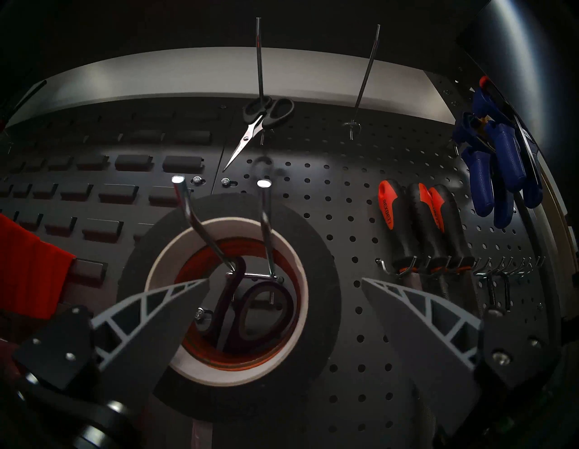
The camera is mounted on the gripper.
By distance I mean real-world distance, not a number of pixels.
Between the spot at pixel column 141, row 164 and the spot at pixel column 182, row 242, the distance is 221 mm.
The 3D distance between the spot at pixel column 370, row 418 and the spot at pixel column 81, row 167 comes to 456 mm.
From the lens, the spot at pixel column 81, row 167 is about 269 mm away.
The spot at pixel column 141, row 164 has a depth from the camera of 269 mm.
The distance from the camera to the spot at pixel column 317, row 290 is 106 mm.
Of the two, the spot at pixel column 385, row 303 and the spot at pixel column 370, row 418, the one nearest the camera is the spot at pixel column 385, row 303.
Relative to the camera, the spot at pixel column 182, row 242 sits at a depth of 116 mm.
